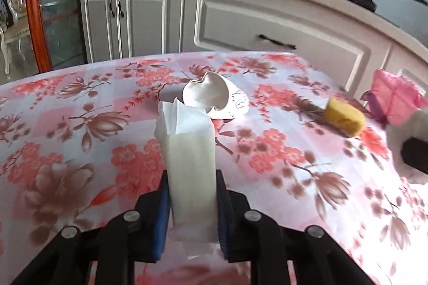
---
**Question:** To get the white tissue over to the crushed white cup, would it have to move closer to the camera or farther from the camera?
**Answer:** Farther.

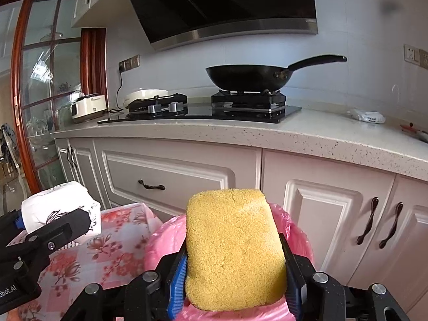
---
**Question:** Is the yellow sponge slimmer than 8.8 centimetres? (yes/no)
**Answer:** Yes.

